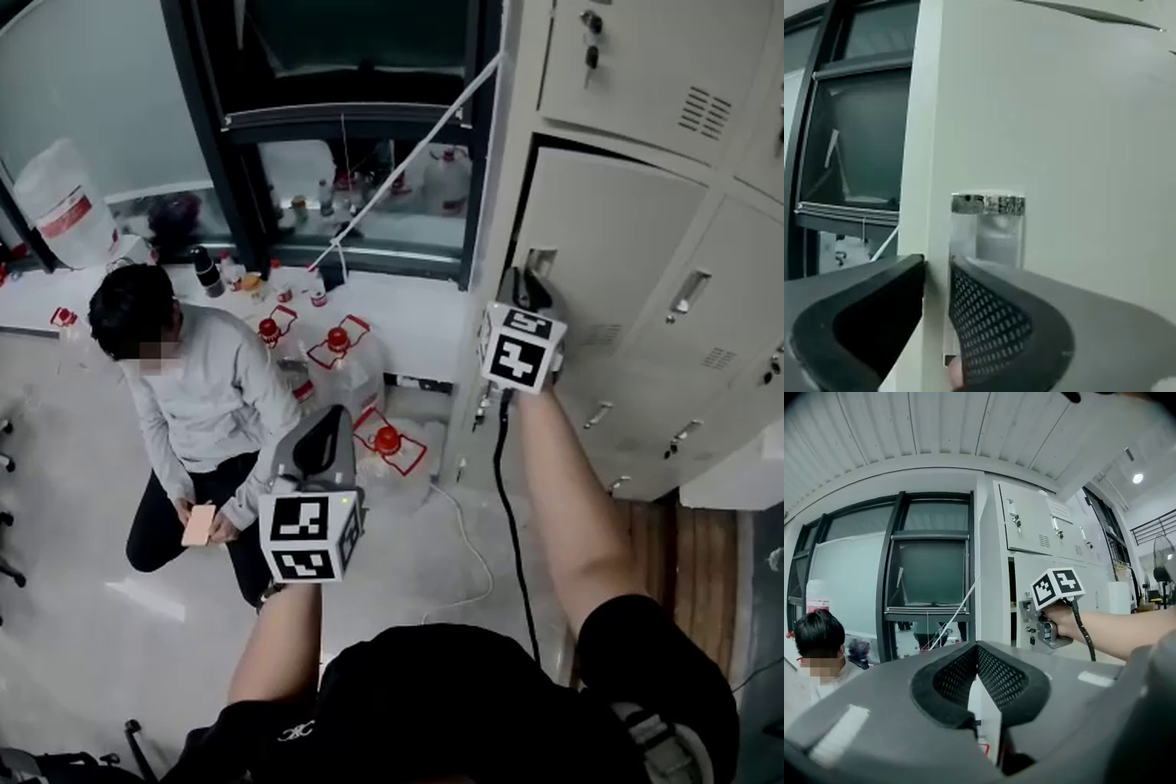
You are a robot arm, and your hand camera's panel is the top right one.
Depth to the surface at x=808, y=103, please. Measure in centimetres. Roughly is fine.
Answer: 86 centimetres
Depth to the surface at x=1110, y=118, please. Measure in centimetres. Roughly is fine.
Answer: 16 centimetres
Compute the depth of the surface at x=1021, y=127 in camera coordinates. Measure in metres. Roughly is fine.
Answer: 0.15 metres
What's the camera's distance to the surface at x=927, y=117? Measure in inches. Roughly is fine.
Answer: 7 inches
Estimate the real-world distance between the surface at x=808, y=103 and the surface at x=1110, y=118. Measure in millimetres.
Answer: 1331 millimetres
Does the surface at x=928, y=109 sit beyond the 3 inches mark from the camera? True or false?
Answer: true
